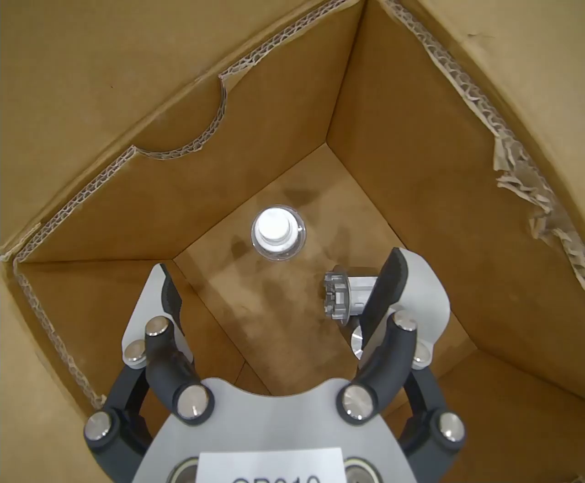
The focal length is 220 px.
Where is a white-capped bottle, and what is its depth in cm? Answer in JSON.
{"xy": [278, 232], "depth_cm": 24.8}
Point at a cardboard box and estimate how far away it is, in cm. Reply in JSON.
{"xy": [412, 159], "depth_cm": 15.1}
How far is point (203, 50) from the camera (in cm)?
9.1
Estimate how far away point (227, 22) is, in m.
0.09
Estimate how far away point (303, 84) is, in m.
0.14
